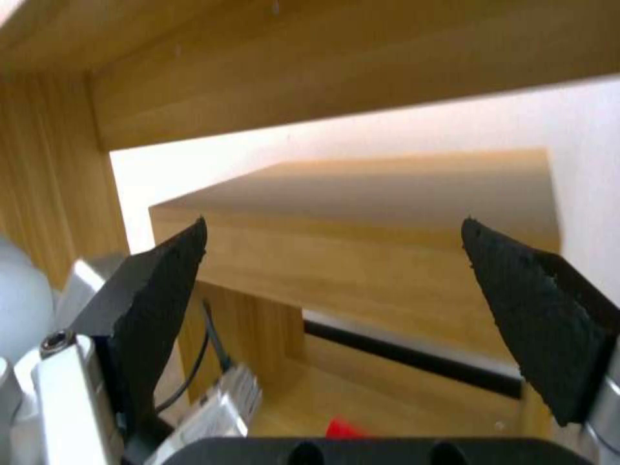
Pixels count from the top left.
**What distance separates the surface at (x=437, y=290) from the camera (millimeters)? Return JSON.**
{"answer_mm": 302}

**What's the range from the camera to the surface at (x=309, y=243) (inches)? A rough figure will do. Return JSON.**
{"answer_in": 15}

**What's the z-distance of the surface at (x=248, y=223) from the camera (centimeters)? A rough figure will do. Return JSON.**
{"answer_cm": 43}

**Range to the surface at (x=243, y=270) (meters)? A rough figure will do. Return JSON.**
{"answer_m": 0.46}

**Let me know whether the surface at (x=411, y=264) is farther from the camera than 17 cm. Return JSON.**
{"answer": true}

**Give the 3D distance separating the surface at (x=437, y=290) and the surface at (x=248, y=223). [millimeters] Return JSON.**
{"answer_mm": 251}

